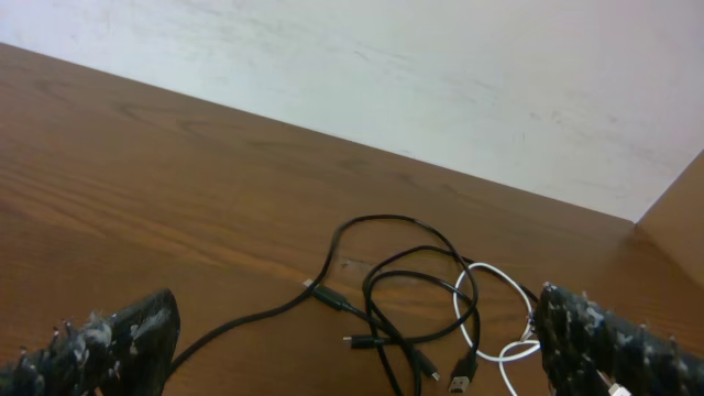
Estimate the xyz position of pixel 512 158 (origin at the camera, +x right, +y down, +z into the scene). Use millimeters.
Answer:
(286, -66, 622)

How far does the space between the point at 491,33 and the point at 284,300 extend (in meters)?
0.47

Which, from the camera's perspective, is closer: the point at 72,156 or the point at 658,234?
the point at 72,156

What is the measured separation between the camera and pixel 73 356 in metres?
0.06

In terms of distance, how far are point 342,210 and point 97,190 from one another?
0.26 m

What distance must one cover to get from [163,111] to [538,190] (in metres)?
0.64

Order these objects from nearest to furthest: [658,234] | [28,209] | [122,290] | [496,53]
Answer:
[122,290] < [28,209] < [496,53] < [658,234]

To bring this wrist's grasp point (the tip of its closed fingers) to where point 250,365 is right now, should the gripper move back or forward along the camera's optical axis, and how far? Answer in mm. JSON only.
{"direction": "forward", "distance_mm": 152}

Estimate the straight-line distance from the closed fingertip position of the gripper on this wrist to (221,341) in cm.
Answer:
19.8

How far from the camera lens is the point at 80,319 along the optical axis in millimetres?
242

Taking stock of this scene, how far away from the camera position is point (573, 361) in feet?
0.27

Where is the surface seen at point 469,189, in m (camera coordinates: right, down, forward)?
(0.199, -0.011, 0.589)

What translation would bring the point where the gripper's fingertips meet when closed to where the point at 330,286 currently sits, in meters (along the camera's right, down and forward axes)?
(-0.016, 0.048, 0.234)

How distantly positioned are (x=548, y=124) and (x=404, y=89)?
0.816ft

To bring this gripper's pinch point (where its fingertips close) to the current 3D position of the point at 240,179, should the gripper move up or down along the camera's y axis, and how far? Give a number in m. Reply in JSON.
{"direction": "up", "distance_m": 0.055}

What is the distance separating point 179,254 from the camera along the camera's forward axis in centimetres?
31.2

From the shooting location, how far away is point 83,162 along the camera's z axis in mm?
380

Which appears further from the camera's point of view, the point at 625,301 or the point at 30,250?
the point at 625,301

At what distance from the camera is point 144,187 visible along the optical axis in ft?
1.22

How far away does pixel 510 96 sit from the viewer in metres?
0.56

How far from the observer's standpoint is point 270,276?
0.32 metres

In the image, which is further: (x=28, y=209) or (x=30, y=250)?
(x=28, y=209)

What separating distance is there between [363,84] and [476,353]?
0.41 metres

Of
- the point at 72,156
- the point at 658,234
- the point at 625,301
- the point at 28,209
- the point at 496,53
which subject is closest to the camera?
the point at 28,209

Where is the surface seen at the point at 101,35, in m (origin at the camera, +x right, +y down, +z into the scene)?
(-0.380, -0.248, 0.544)

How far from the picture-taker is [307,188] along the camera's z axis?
457mm

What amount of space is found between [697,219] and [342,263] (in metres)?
0.61
